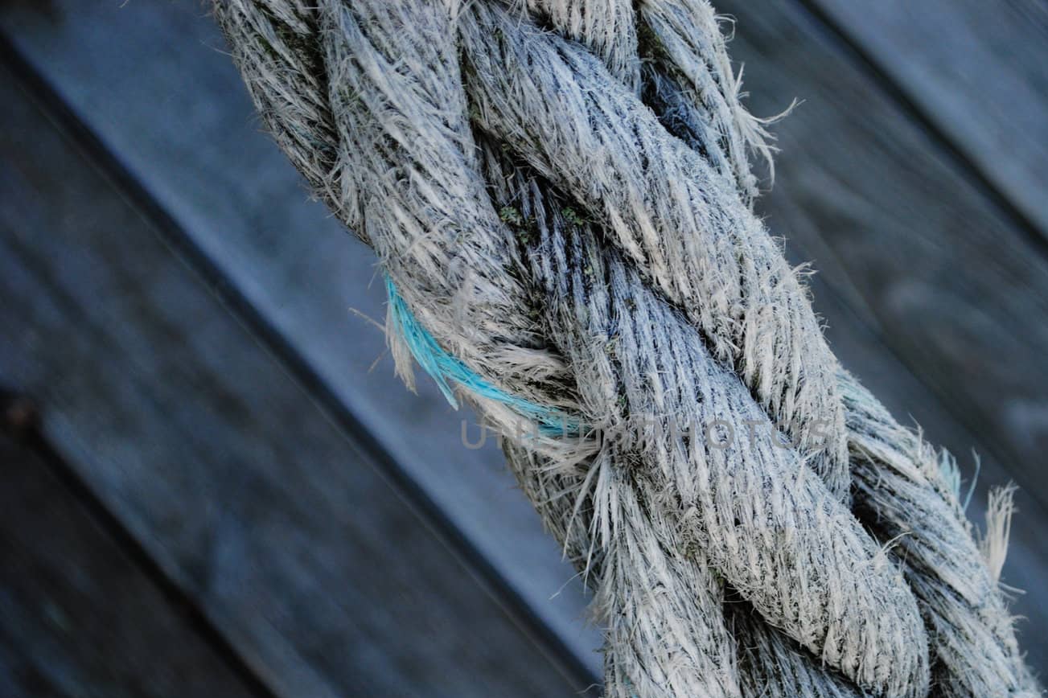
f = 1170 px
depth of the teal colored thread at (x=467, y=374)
Estimated at 19.7 cm.

